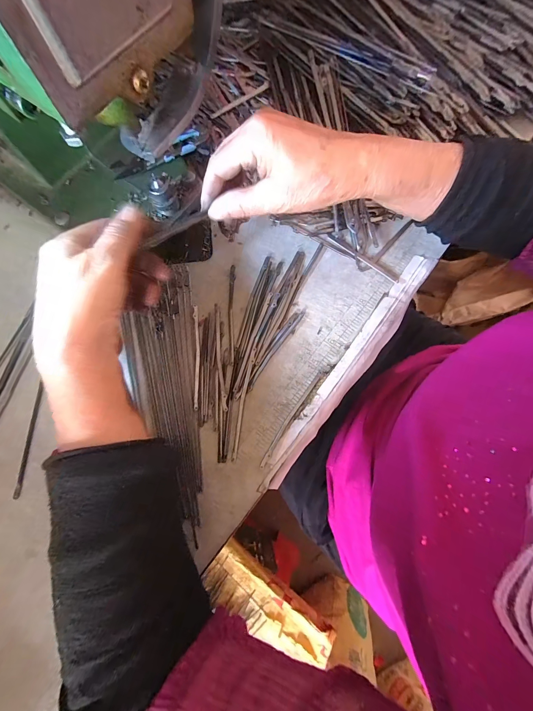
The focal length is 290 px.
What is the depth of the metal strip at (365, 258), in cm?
28.2
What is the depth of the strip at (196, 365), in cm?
26.0
